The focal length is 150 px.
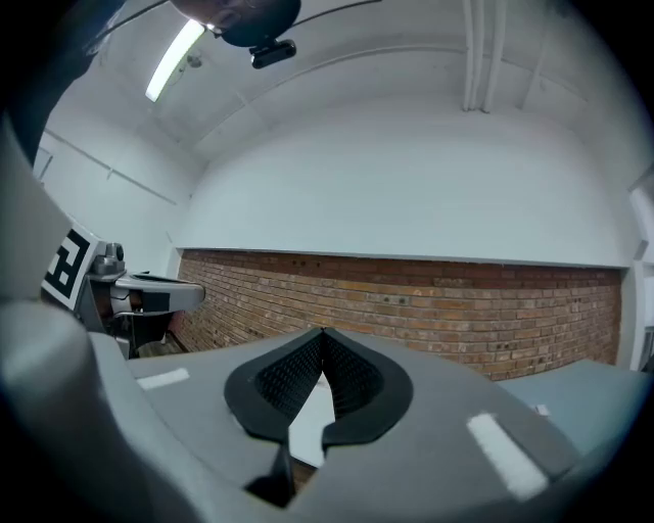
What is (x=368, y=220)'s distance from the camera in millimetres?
814

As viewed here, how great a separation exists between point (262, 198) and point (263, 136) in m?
1.178

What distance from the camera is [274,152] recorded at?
135.8 cm

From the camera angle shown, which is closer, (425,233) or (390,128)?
(425,233)

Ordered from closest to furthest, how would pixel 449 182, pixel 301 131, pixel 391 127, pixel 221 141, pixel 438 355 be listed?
pixel 438 355 → pixel 449 182 → pixel 391 127 → pixel 301 131 → pixel 221 141

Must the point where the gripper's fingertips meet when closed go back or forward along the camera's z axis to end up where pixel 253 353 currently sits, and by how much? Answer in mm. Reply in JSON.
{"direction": "back", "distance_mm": 37}

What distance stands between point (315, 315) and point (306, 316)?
66 mm

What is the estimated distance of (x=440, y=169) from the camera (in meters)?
0.724

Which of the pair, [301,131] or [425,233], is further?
[301,131]

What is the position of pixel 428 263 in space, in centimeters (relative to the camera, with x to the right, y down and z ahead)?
(57.1, 3.6, 76.5)

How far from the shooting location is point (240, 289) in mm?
1224

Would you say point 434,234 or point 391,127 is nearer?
point 434,234

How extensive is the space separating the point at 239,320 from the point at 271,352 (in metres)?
1.372

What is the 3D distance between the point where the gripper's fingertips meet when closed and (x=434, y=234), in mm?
795

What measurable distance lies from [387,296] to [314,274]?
1.573ft

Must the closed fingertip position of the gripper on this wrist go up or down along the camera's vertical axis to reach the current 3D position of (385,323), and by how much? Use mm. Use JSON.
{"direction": "down", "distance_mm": 313}

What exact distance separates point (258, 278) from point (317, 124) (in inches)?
62.03

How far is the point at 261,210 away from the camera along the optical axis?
3.816 ft

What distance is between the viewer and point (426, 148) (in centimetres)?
78.8

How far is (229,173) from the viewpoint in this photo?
1.653m

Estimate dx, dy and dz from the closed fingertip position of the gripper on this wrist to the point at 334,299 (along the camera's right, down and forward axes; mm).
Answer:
(57, 210, 806)

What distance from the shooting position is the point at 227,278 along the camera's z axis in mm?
1331

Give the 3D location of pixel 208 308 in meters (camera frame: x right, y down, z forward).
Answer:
(-1.237, 0.553, 1.341)

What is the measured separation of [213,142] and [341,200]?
261.1cm

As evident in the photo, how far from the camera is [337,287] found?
36.43 inches

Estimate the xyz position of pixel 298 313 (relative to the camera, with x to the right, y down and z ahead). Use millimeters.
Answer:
(-182, 374, 971)

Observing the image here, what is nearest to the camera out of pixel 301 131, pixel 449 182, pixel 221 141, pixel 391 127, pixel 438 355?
pixel 438 355
